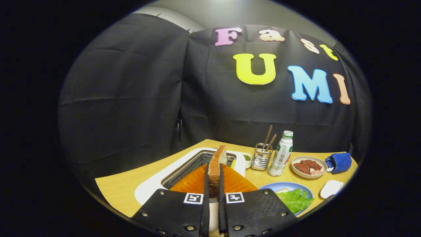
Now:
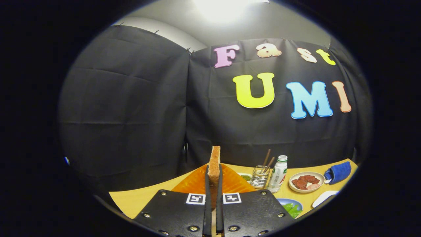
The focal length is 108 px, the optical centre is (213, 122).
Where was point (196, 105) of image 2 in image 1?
[193, 80]
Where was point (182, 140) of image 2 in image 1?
[176, 117]
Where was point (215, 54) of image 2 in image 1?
[216, 34]
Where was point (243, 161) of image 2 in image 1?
[242, 139]
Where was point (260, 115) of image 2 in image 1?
[260, 92]
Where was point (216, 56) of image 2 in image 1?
[217, 36]
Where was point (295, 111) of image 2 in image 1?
[296, 92]
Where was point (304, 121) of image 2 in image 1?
[304, 103]
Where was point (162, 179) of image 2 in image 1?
[155, 159]
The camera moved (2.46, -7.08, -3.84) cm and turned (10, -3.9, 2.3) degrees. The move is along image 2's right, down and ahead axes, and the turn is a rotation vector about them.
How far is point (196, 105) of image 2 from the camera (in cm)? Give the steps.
Same point in image 1: (193, 80)
Lens distortion: too large to triangulate
Depth by eye ≈ 92.7 cm
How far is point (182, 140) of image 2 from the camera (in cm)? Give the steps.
Same point in image 1: (176, 117)
Lens distortion: small
Corrected for the turn = (176, 117) rotated by (-10, 3.9, -2.3) degrees = (184, 137)
Parallax in y = 137 − 140 = -3 px, too small to triangulate
Depth by eye ≈ 94.9 cm
